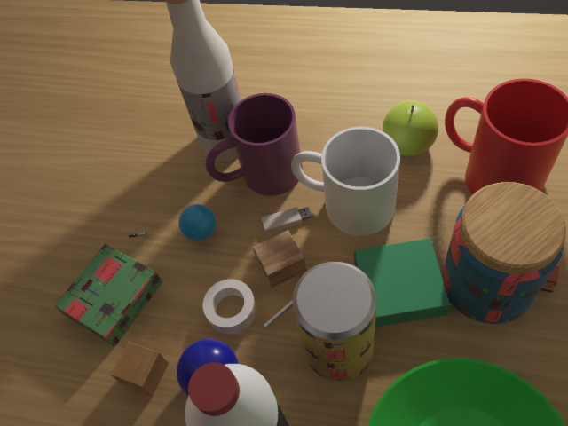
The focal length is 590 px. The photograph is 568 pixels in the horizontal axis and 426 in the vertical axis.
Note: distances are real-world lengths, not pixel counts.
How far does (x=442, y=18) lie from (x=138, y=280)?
515mm

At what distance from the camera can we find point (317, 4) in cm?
212.9

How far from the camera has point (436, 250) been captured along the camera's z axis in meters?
0.61

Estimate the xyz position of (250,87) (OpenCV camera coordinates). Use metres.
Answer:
(-0.042, -0.160, 0.753)

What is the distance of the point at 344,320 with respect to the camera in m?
0.45

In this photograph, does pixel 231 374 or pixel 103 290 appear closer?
pixel 231 374

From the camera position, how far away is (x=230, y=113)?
612mm

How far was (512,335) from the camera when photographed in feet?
1.82

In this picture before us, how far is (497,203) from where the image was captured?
0.49 m

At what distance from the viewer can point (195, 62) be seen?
1.868ft

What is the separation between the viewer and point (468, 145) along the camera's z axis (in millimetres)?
633

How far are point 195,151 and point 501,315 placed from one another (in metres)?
0.39

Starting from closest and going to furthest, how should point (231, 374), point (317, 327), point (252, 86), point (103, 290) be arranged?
point (231, 374) < point (317, 327) < point (103, 290) < point (252, 86)

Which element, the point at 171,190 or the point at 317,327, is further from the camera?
the point at 171,190

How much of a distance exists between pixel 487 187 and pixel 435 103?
234 mm

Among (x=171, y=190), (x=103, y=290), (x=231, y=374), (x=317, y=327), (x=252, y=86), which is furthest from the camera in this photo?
(x=252, y=86)

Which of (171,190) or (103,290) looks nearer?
(103,290)

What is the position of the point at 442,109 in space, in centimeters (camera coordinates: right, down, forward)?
(18.7, -12.2, 70.1)

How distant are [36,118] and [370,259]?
0.47 metres

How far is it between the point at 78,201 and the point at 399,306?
0.39m

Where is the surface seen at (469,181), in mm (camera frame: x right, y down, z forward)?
(198, -34, 633)

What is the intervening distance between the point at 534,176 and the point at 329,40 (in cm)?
33.8

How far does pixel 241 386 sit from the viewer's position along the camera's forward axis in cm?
38.9
